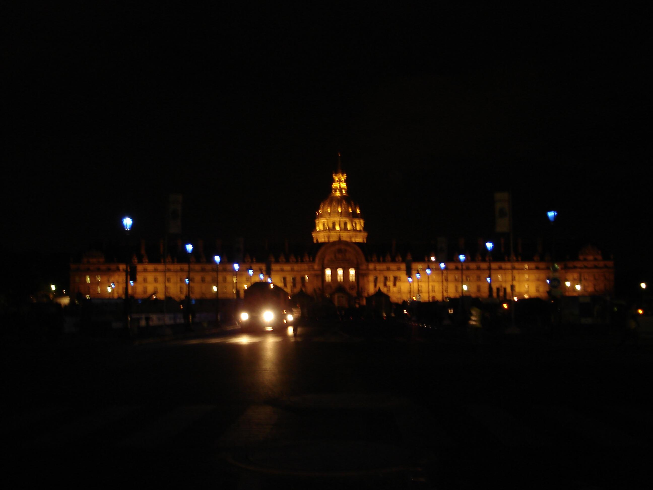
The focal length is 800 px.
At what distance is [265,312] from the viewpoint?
5053 centimetres

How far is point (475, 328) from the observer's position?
33.1 meters

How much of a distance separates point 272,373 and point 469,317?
31.1 meters

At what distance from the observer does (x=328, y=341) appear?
35.0 m

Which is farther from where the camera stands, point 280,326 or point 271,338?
point 280,326

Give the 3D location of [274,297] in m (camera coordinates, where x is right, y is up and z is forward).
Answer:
(-3.43, -3.46, 52.84)

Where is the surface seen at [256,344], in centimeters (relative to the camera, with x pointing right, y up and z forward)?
(-287, -411, 3281)

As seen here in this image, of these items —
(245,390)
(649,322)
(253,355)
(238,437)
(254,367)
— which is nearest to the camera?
(238,437)

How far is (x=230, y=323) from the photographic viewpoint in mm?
67438

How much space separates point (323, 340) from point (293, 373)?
57.7ft

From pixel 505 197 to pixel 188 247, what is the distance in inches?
1032

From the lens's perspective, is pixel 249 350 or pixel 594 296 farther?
pixel 594 296

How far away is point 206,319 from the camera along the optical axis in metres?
68.5

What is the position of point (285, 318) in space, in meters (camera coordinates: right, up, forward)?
(-2.95, -5.32, 57.41)

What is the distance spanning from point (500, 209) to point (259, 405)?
28.6 metres

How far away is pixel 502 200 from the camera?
129 ft

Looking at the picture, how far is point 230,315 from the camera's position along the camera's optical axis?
73438 mm

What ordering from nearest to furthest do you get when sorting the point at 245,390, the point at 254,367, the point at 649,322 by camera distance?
the point at 245,390, the point at 254,367, the point at 649,322

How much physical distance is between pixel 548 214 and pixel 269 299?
64.5 feet

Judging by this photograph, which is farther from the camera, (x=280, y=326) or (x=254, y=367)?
(x=280, y=326)

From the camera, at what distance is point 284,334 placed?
4444cm

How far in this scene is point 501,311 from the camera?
200 ft

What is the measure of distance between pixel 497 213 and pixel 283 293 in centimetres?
2269
